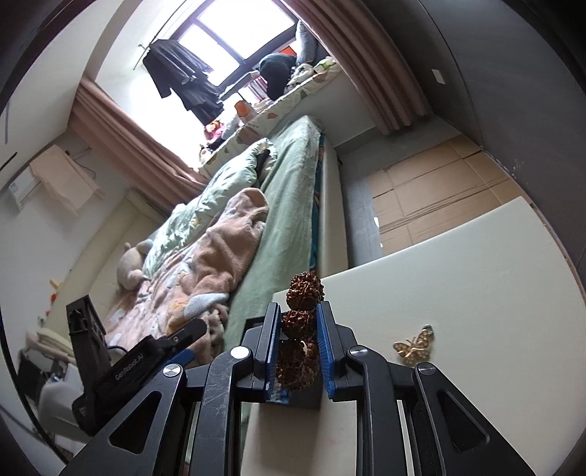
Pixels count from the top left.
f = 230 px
Estimate the true distance between the spot at pixel (x=167, y=148) and the spot at pixel (x=196, y=81). 0.73 m
Which one is farther, camera-wise: the spot at pixel (x=231, y=304) or the spot at pixel (x=196, y=81)? the spot at pixel (x=196, y=81)
How much distance separates the camera from the spot at pixel (x=248, y=234)? 0.56 m
delta depth the spot at pixel (x=207, y=171) vs the spot at pixel (x=353, y=186)? 0.58 m
Distance from camera to the spot at pixel (x=167, y=148): does it exceed 0.7 m? yes
